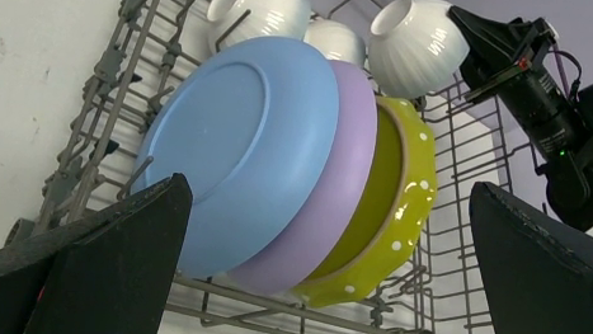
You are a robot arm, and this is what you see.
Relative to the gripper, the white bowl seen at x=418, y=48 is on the right.
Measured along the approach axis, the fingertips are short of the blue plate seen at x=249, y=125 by thirteen centimetres.
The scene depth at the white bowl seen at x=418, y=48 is forty-nine centimetres.
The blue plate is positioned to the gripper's left.
